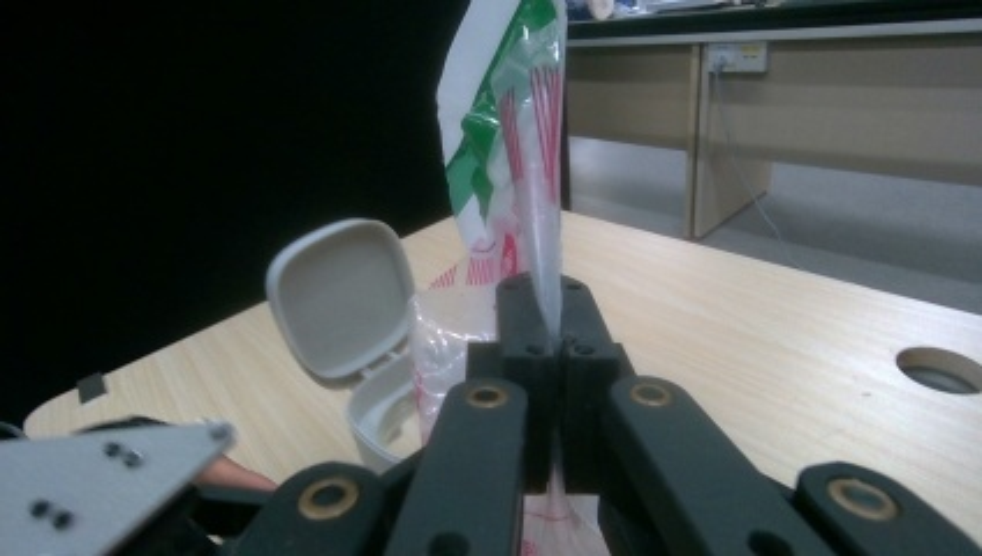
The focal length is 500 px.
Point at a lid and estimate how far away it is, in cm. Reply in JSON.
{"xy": [339, 276], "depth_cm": 25.5}
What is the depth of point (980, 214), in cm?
172.7
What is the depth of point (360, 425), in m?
0.243
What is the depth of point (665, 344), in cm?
40.8
